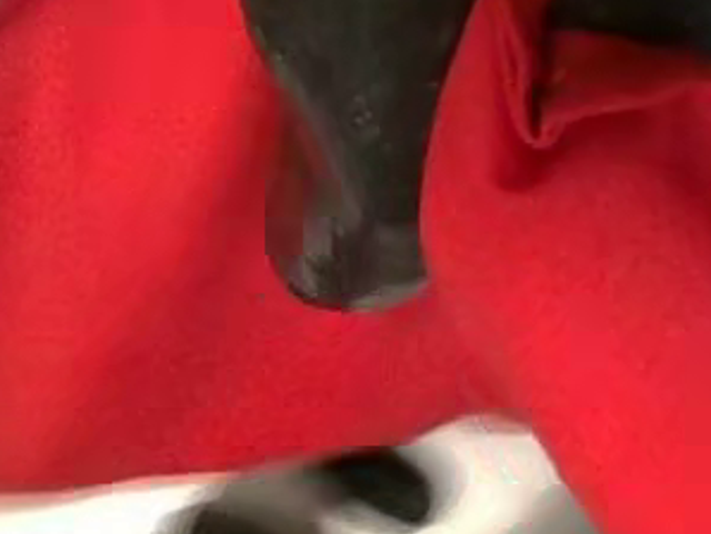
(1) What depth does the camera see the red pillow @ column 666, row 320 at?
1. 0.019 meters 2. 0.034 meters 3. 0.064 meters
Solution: 3
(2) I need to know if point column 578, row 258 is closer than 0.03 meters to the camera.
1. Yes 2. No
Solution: 2
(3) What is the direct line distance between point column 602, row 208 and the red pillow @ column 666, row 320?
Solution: 0.009 meters
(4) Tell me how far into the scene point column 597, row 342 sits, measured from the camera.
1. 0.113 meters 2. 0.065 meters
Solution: 2
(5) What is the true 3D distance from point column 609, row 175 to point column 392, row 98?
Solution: 0.015 meters
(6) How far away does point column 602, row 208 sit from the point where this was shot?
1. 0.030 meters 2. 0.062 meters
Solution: 2
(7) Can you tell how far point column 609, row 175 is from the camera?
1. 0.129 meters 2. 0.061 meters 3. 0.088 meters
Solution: 2
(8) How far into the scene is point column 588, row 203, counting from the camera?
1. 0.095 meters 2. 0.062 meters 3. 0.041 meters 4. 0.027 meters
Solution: 2
